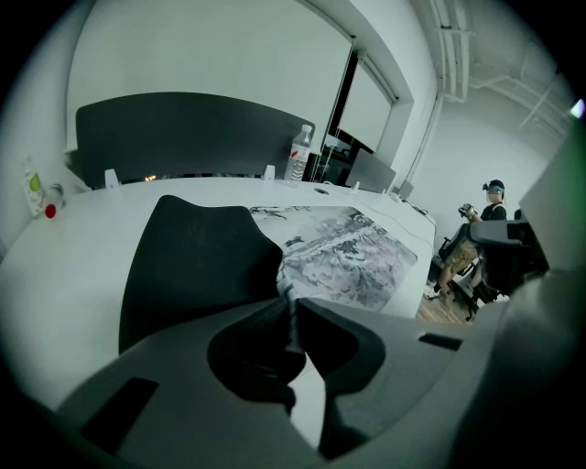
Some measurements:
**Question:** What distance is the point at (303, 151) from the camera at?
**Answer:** 43.3 centimeters

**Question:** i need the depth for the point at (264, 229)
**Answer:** 25.2 centimeters

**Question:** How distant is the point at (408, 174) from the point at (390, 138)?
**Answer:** 116.7 centimeters

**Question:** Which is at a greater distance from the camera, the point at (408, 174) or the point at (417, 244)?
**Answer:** The point at (408, 174)

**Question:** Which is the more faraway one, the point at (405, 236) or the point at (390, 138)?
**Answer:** The point at (390, 138)

